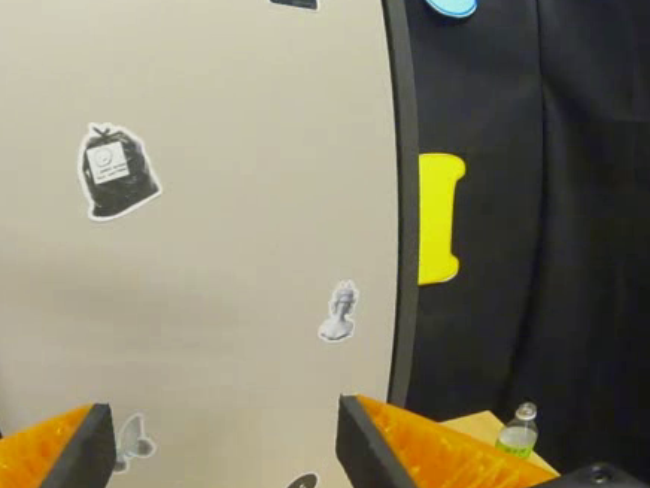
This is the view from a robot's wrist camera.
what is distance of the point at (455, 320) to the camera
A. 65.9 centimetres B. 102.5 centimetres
B
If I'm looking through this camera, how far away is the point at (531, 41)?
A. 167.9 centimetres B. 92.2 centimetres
B
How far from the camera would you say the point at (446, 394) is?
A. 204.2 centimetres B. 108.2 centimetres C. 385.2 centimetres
B
